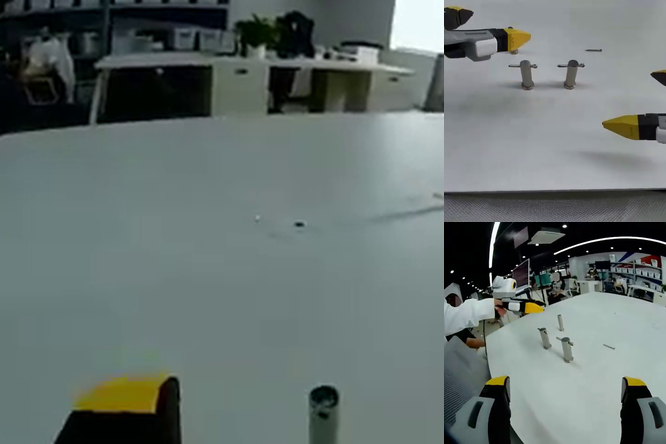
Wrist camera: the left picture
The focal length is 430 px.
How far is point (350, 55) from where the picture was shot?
3.575 m

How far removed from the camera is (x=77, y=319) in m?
0.327

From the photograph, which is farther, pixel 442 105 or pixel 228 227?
pixel 442 105

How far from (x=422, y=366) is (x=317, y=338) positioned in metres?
0.078

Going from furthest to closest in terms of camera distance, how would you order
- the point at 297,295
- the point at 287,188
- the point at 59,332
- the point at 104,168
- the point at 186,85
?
the point at 186,85
the point at 104,168
the point at 287,188
the point at 297,295
the point at 59,332

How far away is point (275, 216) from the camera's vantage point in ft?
1.605

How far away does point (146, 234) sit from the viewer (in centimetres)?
45.6

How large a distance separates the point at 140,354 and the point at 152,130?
26.01 inches

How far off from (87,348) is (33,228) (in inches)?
8.93

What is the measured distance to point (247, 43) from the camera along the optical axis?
3.217 metres

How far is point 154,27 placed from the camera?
473.3 centimetres

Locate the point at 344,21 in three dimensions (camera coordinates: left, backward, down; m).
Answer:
(-1.384, -4.750, -2.512)

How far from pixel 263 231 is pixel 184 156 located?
11.90 inches

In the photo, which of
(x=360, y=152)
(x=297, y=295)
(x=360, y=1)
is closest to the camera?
(x=297, y=295)

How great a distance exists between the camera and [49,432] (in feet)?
0.742

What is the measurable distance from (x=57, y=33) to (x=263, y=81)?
3124mm

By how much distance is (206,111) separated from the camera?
3004 millimetres

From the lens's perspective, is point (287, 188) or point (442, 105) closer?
point (287, 188)

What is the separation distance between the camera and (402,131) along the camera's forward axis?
909mm

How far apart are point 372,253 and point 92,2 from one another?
5103mm

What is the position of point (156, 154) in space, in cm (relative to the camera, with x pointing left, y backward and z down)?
(11.7, -72.7, -11.2)

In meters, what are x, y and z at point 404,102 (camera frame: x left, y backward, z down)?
(-1.435, -3.109, -0.981)
